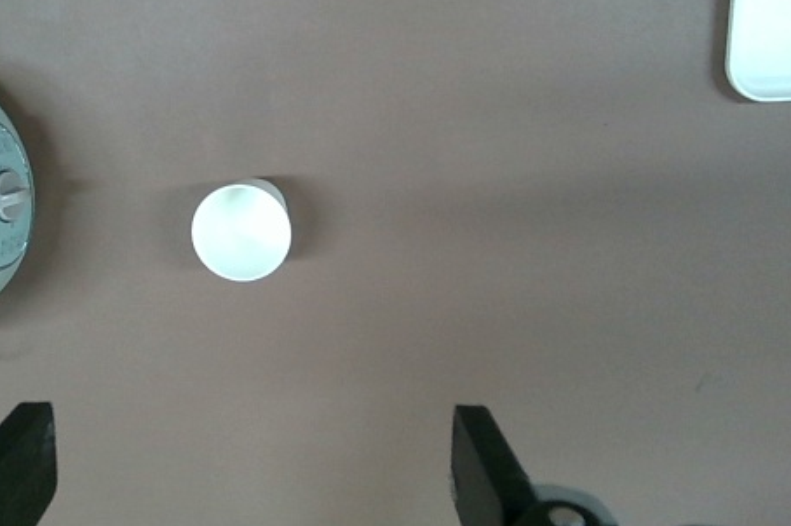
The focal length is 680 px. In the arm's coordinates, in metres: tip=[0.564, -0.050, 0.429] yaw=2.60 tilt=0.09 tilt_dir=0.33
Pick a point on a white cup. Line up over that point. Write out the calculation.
White cup: at (243, 223)
Where the gripper would land: (315, 178)
Error right in the picture: about -0.052 m
Error up in the picture: about -0.022 m
Picture right, in the arm's axes = (cos(yaw), sin(yaw)) = (cos(2.60), sin(2.60)) = (-0.857, 0.516)
Picture up, in the arm's axes = (-sin(yaw), cos(yaw)) = (-0.516, -0.857)
Move = error right * picture right + error up * picture up = -0.052 * (-0.857, 0.516) + (-0.022) * (-0.516, -0.857) = (0.056, -0.008) m
Target = tip + move = (0.564, -0.050) + (0.056, -0.008) = (0.620, -0.058) m
Length of the move = sqrt(0.056^2 + (-0.008)^2) = 0.057 m
Lined up to begin with (within 0.02 m)? 0.057 >= 0.02, so no
